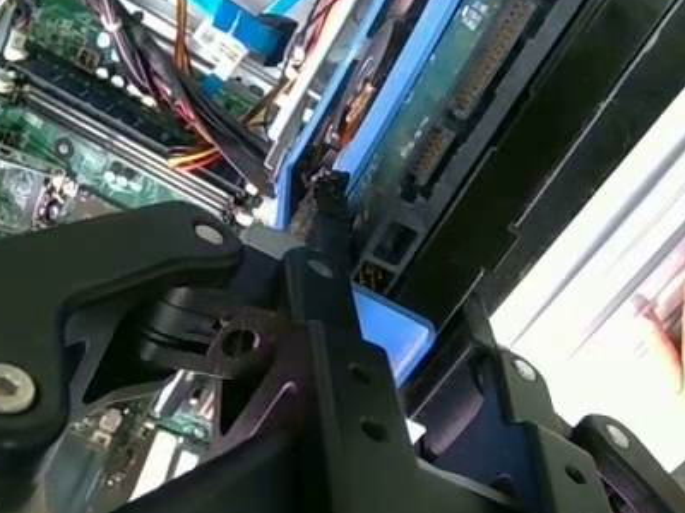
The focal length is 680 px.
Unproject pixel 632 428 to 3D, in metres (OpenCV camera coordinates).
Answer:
(0.212, 0.126, 0.492)

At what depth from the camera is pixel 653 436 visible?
0.494 m

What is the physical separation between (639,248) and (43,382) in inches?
16.64

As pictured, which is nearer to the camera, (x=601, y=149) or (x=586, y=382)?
(x=601, y=149)

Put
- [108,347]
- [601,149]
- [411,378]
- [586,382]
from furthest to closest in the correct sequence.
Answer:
[586,382] → [601,149] → [411,378] → [108,347]

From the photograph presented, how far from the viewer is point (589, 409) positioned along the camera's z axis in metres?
0.486

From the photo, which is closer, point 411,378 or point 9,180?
point 411,378

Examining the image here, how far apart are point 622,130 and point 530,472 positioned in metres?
0.162

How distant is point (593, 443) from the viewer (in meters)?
0.113

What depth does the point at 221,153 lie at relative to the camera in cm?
31.8

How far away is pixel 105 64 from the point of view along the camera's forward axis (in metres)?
0.369

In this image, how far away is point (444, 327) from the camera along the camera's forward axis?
14.2cm

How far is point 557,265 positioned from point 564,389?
0.100 m

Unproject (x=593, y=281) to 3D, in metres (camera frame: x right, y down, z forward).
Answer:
(0.162, 0.016, 0.441)

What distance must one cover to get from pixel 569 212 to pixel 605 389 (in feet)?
0.945

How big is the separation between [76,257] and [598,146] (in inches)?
7.24

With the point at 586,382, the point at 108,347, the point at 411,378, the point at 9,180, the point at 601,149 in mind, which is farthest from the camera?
the point at 586,382

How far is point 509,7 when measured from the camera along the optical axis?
0.402 feet

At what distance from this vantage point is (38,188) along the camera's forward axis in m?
0.405

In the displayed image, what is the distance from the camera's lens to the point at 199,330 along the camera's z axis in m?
0.107

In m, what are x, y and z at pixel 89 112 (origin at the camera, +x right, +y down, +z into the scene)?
(-0.140, -0.080, 0.380)

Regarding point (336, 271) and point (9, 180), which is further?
point (9, 180)

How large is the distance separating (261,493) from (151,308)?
0.038 meters
